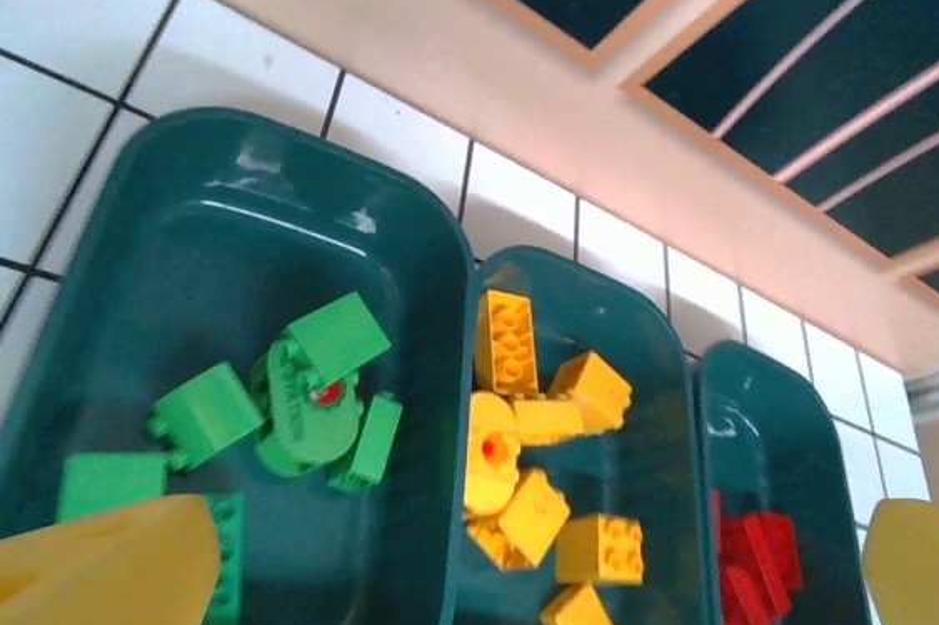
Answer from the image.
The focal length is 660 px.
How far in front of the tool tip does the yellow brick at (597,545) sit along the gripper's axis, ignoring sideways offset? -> approx. 18.9 centimeters
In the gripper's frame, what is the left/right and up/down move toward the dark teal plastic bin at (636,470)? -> 6.4 centimeters right, then 21.6 centimeters down
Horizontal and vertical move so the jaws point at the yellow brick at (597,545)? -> 3.4 centimeters right, then 21.0 centimeters down
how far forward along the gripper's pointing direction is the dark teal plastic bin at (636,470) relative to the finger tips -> approx. 25.5 centimeters
